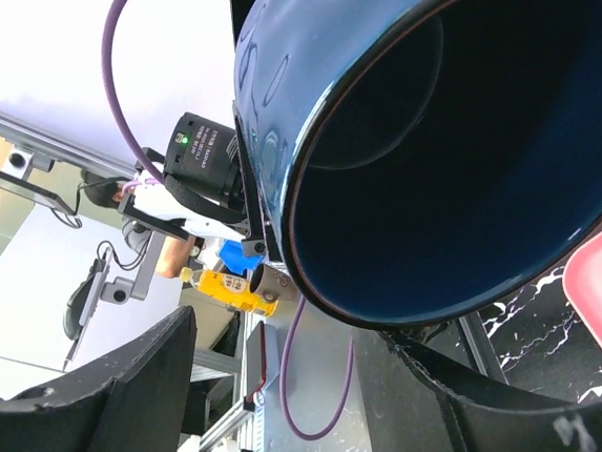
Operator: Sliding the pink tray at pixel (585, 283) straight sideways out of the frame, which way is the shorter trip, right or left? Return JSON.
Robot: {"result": "right"}
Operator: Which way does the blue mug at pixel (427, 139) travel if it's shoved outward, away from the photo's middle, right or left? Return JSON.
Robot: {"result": "right"}
